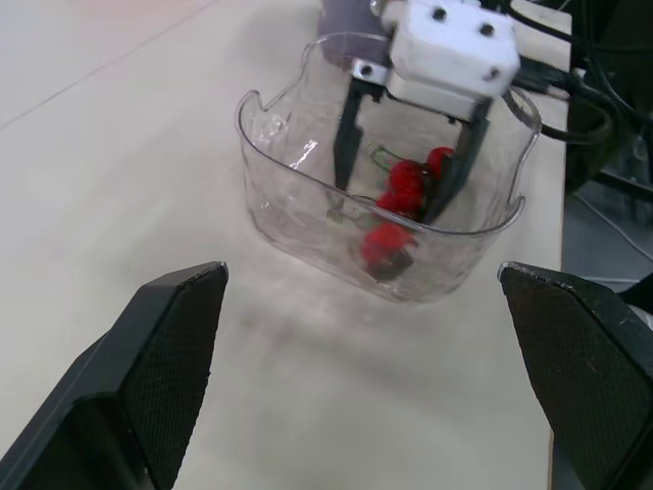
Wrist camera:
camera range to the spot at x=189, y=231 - 9 inches.
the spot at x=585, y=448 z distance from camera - 3 inches.
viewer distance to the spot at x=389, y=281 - 9 inches.
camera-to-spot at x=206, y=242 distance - 9 inches.
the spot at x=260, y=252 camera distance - 9 inches.
